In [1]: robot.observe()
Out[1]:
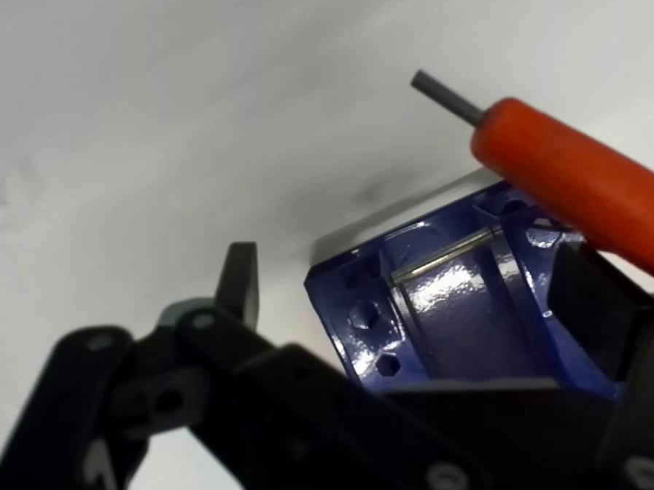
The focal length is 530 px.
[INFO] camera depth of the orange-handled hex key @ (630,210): 12 centimeters
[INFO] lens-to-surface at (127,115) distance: 27 centimeters
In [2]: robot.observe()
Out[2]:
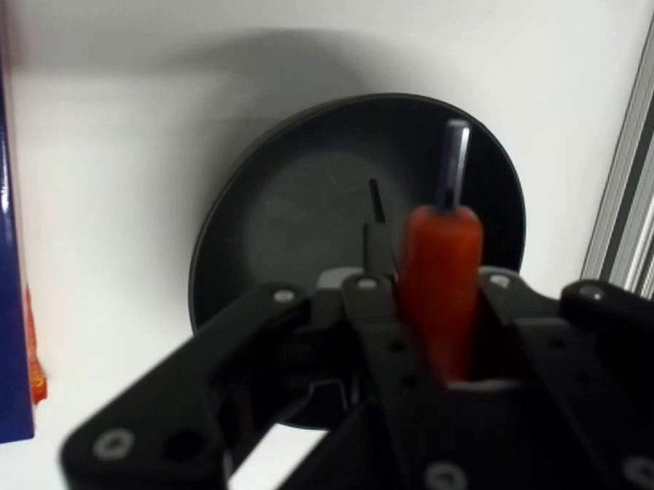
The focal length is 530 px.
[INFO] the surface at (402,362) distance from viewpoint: 9 centimeters
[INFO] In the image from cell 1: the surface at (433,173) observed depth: 26 centimeters
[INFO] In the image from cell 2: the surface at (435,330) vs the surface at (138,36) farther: The surface at (138,36)
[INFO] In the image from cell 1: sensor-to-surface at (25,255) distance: 29 centimeters
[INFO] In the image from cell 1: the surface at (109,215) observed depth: 28 centimeters
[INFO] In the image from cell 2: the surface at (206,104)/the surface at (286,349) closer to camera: The surface at (286,349)
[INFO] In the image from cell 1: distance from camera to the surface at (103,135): 28 centimeters
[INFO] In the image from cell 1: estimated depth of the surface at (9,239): 29 centimeters
